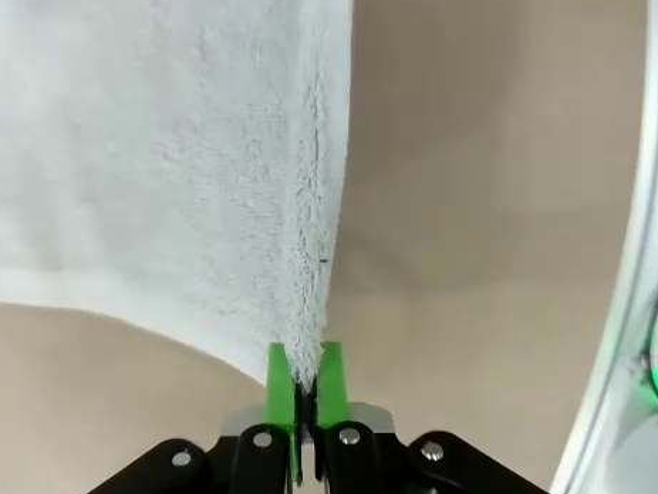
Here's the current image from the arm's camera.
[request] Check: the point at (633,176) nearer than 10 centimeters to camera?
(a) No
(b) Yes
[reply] a
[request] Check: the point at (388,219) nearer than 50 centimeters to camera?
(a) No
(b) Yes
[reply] b
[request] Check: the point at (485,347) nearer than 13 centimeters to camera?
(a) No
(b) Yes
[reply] a
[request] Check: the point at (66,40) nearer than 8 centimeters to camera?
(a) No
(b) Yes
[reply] a
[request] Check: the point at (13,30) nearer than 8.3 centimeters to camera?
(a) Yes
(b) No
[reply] b
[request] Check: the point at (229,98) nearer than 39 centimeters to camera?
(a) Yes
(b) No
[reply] a
